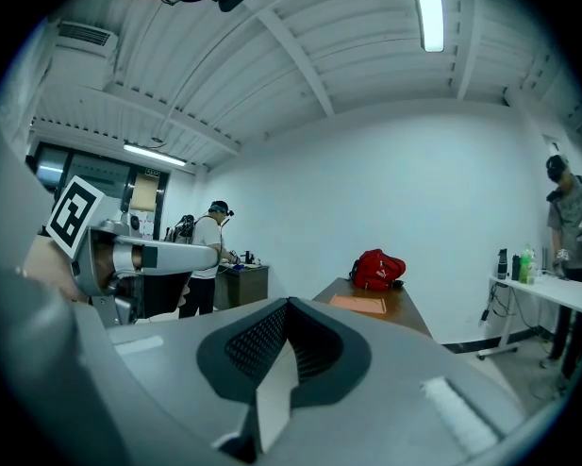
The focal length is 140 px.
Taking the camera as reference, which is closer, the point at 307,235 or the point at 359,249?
the point at 359,249

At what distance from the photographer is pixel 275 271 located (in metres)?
1.715

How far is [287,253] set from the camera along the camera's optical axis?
1652 millimetres

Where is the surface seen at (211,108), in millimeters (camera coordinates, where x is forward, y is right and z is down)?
(1462, -1109, -1740)

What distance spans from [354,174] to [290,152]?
92.1cm

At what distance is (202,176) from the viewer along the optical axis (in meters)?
2.990

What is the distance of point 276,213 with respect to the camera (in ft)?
5.826

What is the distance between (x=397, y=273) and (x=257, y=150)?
2435mm

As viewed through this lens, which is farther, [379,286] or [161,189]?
[161,189]

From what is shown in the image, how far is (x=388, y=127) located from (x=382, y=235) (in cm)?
112.7

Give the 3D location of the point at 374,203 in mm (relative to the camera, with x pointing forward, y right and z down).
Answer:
(1184, 769, -272)

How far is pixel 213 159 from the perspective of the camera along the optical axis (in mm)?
2789

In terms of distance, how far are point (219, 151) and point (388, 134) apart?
2.890m

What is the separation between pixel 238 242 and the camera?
2129mm

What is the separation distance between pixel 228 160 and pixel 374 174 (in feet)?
8.534

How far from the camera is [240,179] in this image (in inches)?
89.02

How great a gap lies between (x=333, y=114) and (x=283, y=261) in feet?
6.328

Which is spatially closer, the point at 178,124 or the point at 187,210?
the point at 178,124

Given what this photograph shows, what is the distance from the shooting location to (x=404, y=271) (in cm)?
87.7

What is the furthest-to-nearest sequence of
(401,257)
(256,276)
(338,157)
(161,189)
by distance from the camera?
(161,189) > (256,276) > (338,157) > (401,257)

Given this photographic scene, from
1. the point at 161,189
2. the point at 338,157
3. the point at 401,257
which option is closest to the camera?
the point at 401,257

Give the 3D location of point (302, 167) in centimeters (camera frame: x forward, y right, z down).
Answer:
(162.8, 13.7, -79.2)

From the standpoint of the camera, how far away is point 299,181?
1634mm
